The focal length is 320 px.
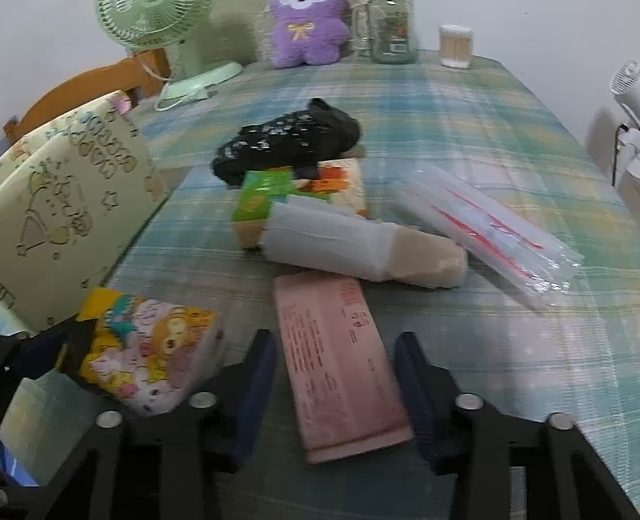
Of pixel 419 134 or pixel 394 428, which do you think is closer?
pixel 394 428

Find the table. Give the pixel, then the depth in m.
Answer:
[572, 370], 0.102 m

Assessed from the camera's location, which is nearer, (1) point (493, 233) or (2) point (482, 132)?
(1) point (493, 233)

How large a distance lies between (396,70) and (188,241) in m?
0.397

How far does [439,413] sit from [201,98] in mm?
514

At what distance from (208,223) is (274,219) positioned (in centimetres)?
7.9

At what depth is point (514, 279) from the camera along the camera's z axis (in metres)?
0.120

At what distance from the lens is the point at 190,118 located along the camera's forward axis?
0.377 m

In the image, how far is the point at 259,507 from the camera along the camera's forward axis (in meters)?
0.090

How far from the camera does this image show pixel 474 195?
0.485 feet

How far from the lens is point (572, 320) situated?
0.387ft

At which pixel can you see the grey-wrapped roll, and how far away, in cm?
[338, 239], 14.4 cm

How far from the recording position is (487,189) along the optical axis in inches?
7.49

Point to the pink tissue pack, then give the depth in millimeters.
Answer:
(338, 364), 118 millimeters

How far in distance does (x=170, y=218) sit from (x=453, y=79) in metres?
0.393

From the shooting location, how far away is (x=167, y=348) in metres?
0.113

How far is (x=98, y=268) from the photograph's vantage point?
6.87 inches

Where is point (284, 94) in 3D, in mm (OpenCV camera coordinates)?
(-47, -213, 373)

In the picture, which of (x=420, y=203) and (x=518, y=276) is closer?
(x=518, y=276)

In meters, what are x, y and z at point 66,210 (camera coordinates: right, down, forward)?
(-0.149, -0.028, 0.143)
